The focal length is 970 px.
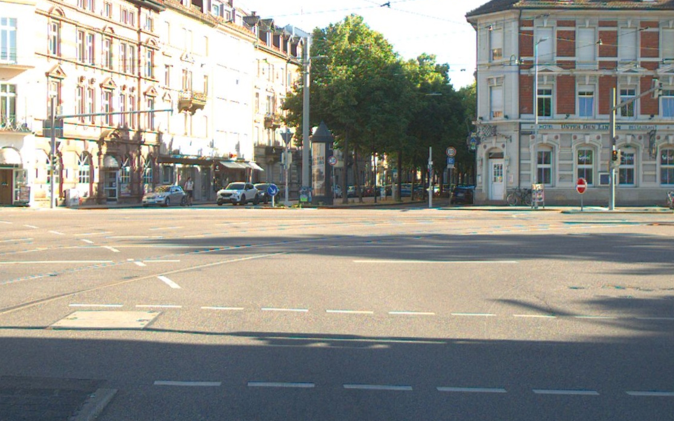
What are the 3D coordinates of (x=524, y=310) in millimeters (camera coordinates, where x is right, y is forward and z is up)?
(2146, 11291, -1092)

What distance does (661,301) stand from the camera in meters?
12.2

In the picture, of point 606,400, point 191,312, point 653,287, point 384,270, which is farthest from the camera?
point 384,270

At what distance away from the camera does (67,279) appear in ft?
43.0

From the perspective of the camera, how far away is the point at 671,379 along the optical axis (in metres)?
7.64

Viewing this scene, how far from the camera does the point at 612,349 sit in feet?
29.1

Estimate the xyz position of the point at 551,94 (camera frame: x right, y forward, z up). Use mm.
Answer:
(12798, 58133, 6579)

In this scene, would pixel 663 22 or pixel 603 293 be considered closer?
pixel 603 293

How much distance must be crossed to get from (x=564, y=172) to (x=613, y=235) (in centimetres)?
3468

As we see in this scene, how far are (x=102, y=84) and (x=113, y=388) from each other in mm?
62610

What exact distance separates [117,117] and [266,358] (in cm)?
6387

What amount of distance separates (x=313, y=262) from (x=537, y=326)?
22.1 ft

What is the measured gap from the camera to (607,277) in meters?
14.8

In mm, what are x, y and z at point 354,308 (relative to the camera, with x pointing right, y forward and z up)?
(190, 11015, -1046)

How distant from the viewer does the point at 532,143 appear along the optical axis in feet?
190

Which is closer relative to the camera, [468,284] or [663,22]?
[468,284]

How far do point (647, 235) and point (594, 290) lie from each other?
37.6 feet

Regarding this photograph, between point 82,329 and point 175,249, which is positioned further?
point 175,249

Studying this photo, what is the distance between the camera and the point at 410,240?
2194 cm

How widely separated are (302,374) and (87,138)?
197 feet

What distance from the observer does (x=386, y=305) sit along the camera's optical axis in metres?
11.3

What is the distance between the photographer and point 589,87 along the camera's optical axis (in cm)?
5824

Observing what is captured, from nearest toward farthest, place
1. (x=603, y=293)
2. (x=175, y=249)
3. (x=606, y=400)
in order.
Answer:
(x=606, y=400) < (x=603, y=293) < (x=175, y=249)
